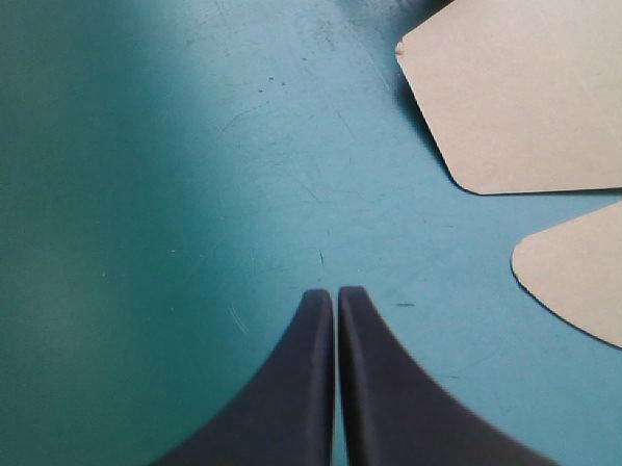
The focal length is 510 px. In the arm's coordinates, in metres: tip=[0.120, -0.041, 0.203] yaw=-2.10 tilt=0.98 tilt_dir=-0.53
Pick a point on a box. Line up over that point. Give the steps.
Box: at (541, 82)
Spot straight below the gripper: (334, 437)
Gap right in the image ≈ 0.122 m
Gap up in the image ≈ 0.177 m
Image right, in the arm's axes = (cos(yaw), sin(yaw)) = (cos(-2.10), sin(-2.10)) = (-0.505, -0.863)
Image up, in the arm's axes = (-sin(yaw), cos(yaw)) = (0.863, -0.505)
Move = gap right * image right + gap up * image up = 0.122 * (-0.505, -0.863) + 0.177 * (0.863, -0.505) = (0.091, -0.195) m
Goal = tip + move = (0.120, -0.041) + (0.091, -0.195) = (0.211, -0.236) m
Length of the move = sqrt(0.091^2 + (-0.195)^2) = 0.215 m
Lined up before moving (within 0.02 m)? 0.215 >= 0.02, so no
